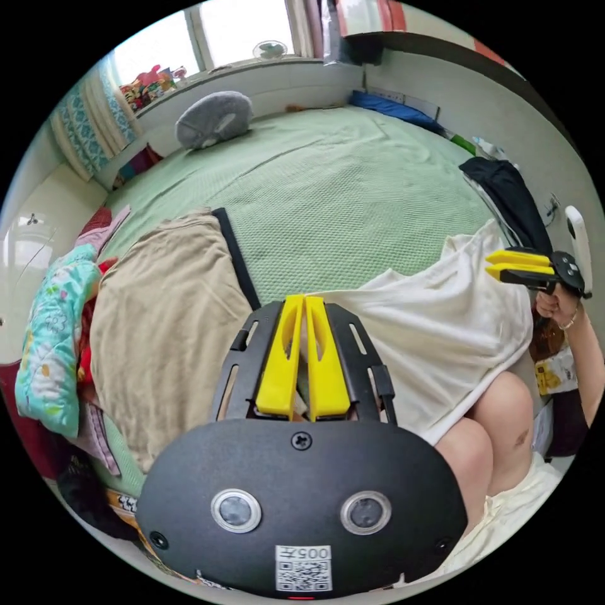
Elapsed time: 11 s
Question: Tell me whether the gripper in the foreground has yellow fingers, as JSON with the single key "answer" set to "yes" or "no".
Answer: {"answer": "yes"}

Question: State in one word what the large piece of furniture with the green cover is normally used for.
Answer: Sleeping

Question: hey which is further back, the point at (184, 397) or the point at (380, 455)
Answer: point at (184, 397)

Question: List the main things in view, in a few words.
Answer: Bed, clothes, grippers, pillow, curtain, window

Question: Let me know the depth of the tan garment at (164, 328). Give it in meters. Digits only.
Answer: 0.195

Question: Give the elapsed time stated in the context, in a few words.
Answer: 11 s

Question: How far off is the point at (399, 356) from whoever took this picture in meters? Digits only.
Answer: 0.233

